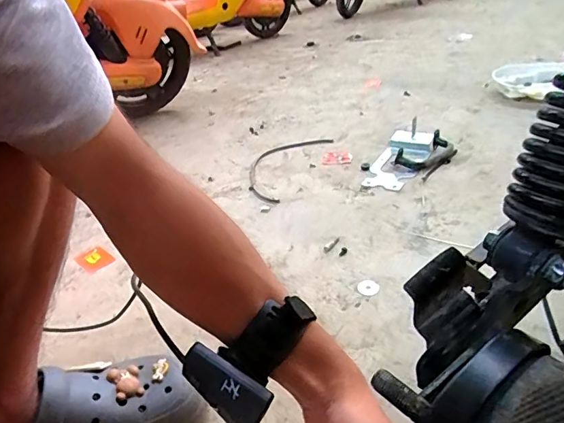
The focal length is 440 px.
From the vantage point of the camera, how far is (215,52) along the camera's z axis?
2.131 meters

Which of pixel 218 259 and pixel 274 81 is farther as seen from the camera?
pixel 274 81

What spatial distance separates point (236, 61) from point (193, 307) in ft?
6.089

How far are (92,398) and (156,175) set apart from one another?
10.12 inches

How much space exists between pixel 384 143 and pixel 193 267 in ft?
2.736

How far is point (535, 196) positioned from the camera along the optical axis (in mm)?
235

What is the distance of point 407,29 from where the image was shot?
6.890ft

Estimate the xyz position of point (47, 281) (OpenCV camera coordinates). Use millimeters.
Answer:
(-215, 64, 394)

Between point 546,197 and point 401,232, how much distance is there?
1.789 feet

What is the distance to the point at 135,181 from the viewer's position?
326 millimetres

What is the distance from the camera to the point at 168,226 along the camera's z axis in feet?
1.086

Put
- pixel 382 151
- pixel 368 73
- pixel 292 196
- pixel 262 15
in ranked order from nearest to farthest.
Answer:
pixel 292 196 < pixel 382 151 < pixel 368 73 < pixel 262 15

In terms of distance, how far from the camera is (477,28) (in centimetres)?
213.0

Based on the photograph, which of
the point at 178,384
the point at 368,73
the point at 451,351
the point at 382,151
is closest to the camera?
the point at 451,351

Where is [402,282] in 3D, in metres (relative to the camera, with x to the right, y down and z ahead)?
(0.175, 0.104, 0.654)

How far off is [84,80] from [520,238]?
11.04 inches

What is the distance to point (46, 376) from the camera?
424 mm

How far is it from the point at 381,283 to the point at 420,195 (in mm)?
281

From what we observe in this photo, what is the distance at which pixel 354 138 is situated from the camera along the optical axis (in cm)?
114.3

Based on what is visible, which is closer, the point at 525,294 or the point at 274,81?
the point at 525,294

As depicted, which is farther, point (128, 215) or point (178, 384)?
point (178, 384)

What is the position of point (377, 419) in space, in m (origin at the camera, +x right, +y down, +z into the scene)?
(0.062, 0.137, 0.294)

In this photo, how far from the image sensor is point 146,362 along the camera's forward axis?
0.495m
